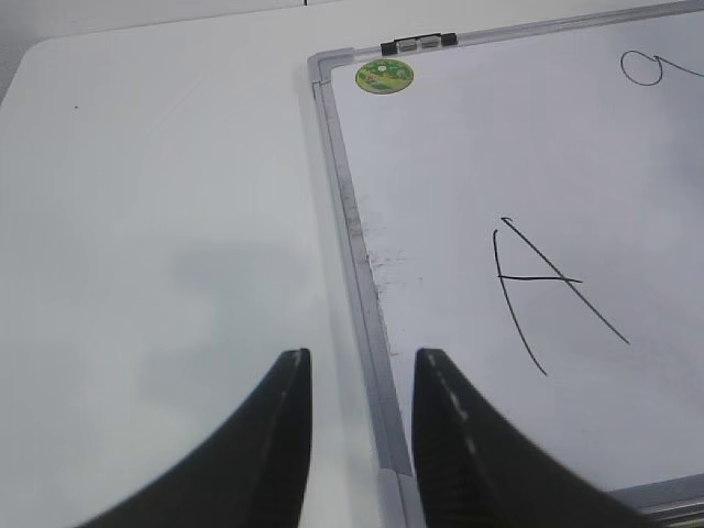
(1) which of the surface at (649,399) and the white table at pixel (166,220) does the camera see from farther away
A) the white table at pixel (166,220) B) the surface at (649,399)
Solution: A
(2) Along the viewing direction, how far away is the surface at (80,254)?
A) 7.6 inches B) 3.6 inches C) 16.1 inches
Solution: C
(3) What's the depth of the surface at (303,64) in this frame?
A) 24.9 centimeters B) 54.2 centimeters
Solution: B
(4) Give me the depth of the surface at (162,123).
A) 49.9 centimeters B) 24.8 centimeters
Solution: A
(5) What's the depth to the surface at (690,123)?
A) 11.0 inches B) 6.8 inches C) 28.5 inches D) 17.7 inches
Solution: D
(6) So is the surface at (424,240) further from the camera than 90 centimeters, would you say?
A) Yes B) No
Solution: B
